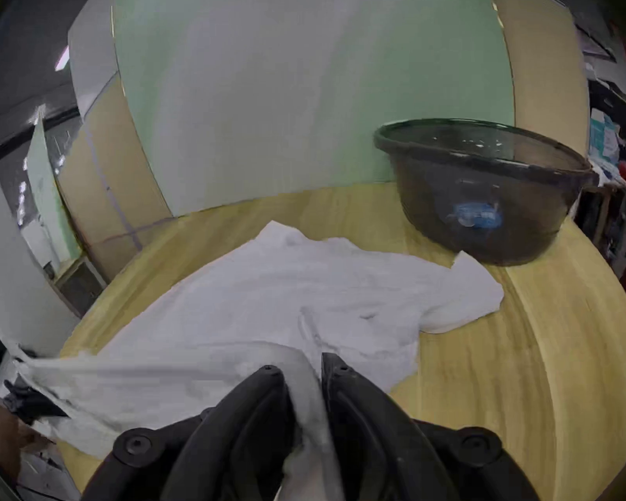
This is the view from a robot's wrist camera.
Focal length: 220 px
i need the depth for the spot at <168, 315>
Use inches. Digits only. 11.6
i need the depth for the spot at <249, 150>
Use inches. Digits only. 21.7
i need the depth for the spot at <418, 107>
Use inches. Digits only. 15.7
i need the depth for the spot at <444, 190>
Use inches. Digits only. 8.5
i need the depth for the spot at <414, 300>
Use inches. Digits only. 8.2
i need the depth for the spot at <306, 247>
Use inches. Digits only. 13.3
How far does the spot at <398, 303> lie from the point of view of this shot (inches)? Digits only. 8.3
How far are the spot at <249, 150> and the spot at <306, 247> from each other (inches)? Digits only. 15.0
